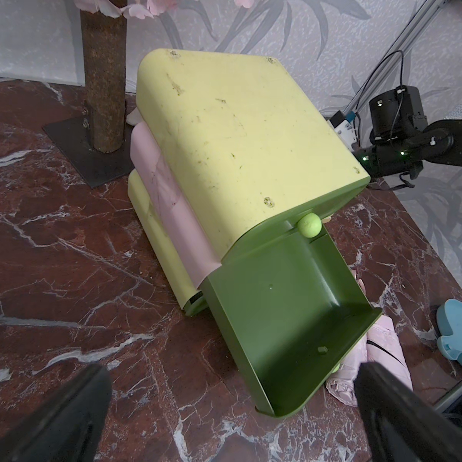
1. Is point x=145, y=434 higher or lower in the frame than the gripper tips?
lower
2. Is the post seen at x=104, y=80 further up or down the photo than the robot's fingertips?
up
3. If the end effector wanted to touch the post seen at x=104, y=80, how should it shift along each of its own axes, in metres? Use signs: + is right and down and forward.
(-0.172, -0.099, 0.334)
